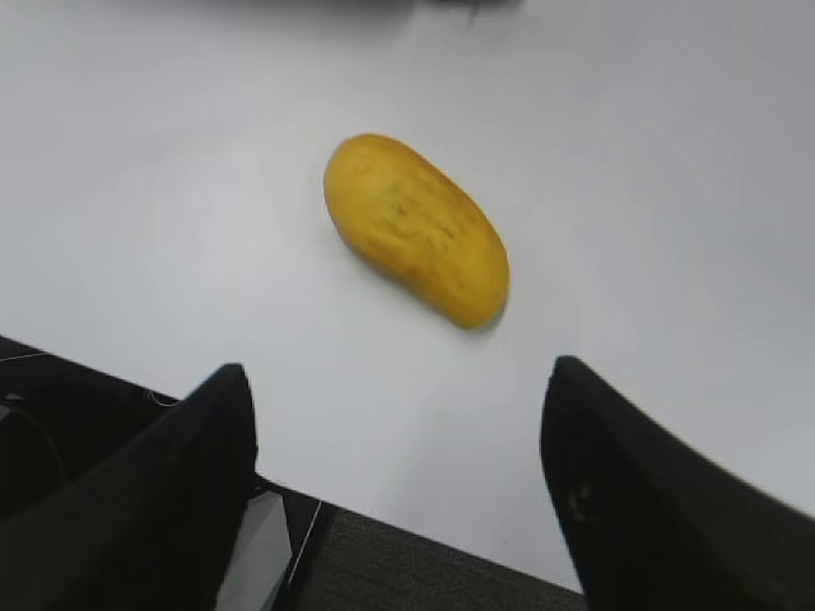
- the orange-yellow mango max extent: 4.4 in.
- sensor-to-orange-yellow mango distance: 11.6 in.
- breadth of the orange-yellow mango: 2.2 in.
